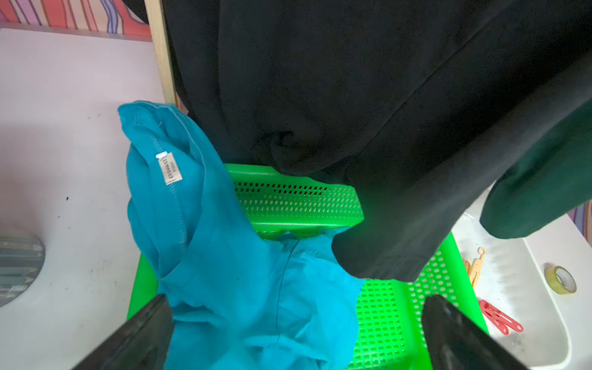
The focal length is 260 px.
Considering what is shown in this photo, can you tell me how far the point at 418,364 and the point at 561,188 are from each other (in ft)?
0.874

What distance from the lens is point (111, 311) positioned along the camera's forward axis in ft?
0.995

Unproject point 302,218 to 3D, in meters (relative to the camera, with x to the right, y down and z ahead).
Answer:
(0.011, 0.047, 0.396)

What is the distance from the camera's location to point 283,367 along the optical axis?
249 mm

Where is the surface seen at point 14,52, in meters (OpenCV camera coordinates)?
(-0.474, -0.209, 0.411)

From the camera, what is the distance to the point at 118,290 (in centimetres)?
31.3

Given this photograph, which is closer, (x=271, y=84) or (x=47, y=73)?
(x=271, y=84)

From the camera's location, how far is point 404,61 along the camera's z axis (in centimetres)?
16.4

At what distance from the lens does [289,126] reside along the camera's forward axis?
280 millimetres

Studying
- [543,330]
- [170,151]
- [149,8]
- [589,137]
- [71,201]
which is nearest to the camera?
[589,137]

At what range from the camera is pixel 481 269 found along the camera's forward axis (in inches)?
18.21

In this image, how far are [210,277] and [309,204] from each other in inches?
7.31

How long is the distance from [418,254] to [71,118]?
0.503 meters

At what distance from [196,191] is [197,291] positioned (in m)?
0.092

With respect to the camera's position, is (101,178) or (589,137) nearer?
(589,137)

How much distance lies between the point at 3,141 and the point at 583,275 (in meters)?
1.010

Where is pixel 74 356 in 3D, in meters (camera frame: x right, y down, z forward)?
(-0.232, 0.167, 0.280)

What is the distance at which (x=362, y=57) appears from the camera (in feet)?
0.590

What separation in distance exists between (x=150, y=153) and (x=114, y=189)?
0.130 metres

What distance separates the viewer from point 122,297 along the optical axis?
311 mm

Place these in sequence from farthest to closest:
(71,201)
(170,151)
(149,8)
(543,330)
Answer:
(543,330) → (71,201) → (170,151) → (149,8)

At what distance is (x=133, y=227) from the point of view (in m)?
0.255

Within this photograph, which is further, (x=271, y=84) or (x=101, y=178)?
(x=101, y=178)
